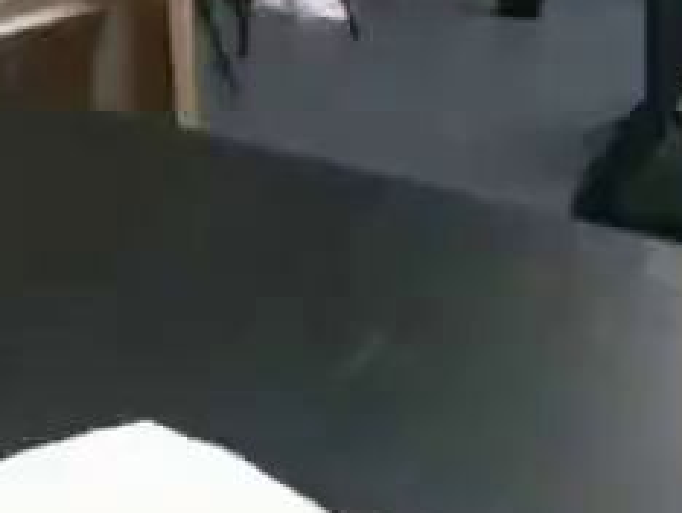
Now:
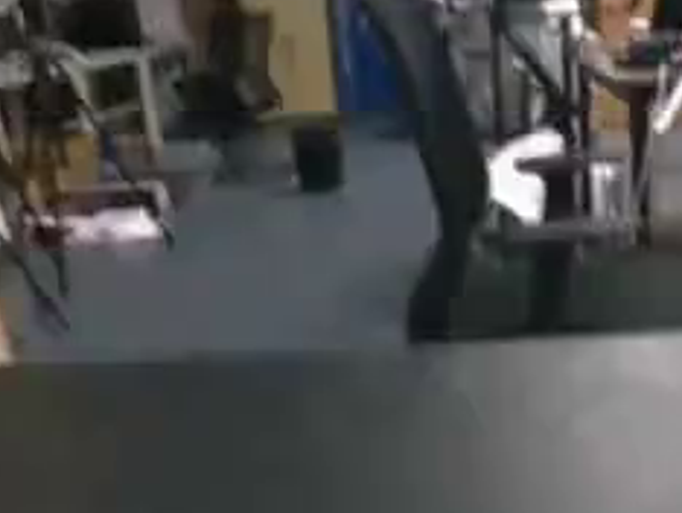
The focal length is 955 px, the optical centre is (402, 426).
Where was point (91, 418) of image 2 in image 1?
[309, 218]
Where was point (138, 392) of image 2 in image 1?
[352, 204]
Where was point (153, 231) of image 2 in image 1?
[339, 16]
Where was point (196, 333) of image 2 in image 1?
[359, 134]
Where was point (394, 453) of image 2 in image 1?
[581, 332]
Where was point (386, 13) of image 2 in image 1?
out of view
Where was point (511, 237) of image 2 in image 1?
out of view
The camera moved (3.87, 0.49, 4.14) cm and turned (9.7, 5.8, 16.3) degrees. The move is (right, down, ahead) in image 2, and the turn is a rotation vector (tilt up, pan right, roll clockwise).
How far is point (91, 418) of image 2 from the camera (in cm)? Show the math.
In image 1: (309, 218)
Lens distortion: small
Corrected for the turn = (309, 218) rotated by (-9.7, -5.8, -16.3) degrees = (182, 427)
Shift in x = 182 - 91 = 91 px
Pixels from centre = 182 - 402 = -220 px
Depth = (focal length * move right - pixels from centre * move ahead) / shift = (955 * 3.87 - (-220) * 4.14) / 91 = (3695.85 - (-910.8)) / 91 = 4606.65 / 91 = 50.6 cm
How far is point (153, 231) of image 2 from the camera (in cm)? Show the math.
In image 1: (339, 16)
Lens distortion: small
Corrected for the turn = (339, 16) rotated by (-9.7, -5.8, -16.3) degrees = (161, 235)
Shift in x = 161 - 153 = 8 px, too small to triangulate
Depth by eye: about 443.3 cm
